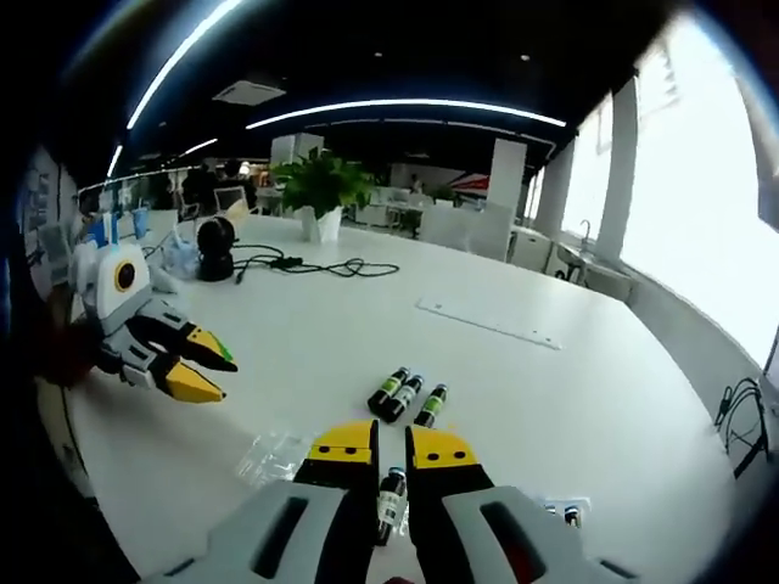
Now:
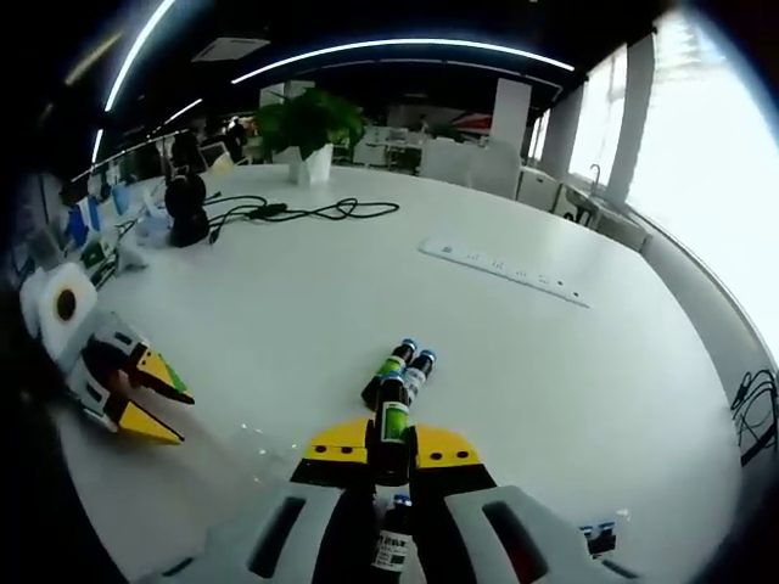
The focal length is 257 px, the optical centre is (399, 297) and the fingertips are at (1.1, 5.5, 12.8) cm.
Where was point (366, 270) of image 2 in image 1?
[372, 319]
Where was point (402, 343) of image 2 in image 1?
[399, 370]
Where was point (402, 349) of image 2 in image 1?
[398, 374]
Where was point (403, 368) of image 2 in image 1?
[399, 386]
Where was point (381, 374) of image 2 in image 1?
[384, 389]
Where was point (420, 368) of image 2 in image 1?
[412, 386]
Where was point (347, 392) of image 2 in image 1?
[355, 400]
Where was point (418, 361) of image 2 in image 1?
[410, 382]
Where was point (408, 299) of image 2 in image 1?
[405, 342]
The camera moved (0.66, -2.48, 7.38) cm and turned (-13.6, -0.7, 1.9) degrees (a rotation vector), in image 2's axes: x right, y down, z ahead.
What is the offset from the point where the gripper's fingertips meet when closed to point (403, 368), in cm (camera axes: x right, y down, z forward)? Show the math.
Same point in image 1: (399, 386)
Lens distortion: too large to triangulate
Depth ≈ 20.3 cm
Right of the camera = (x - centre x) · depth / focal length = (403 - 399) · 20.3 / 257 = 0.3 cm
Down from the camera = (y - centre y) · depth / focal length = (368 - 297) · 20.3 / 257 = 5.6 cm
From the fingertips = (right, down, depth) - fingertips = (0.3, 5.6, 20.3) - (1.1, 5.5, 12.8) = (-0.8, 0.1, 7.5) cm
If I closed now, would that point be between the fingertips? no
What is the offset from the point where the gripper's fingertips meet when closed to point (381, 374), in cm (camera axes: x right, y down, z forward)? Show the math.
Same point in image 1: (384, 389)
Lens distortion: too large to triangulate
Depth ≈ 19.4 cm
Right of the camera ≈ -1.4 cm
Down from the camera ≈ 6.0 cm
From the fingertips = (right, down, depth) - fingertips = (-1.4, 6.0, 19.4) - (1.1, 5.5, 12.8) = (-2.5, 0.5, 6.6) cm
If I closed now, would that point be between the fingertips? no
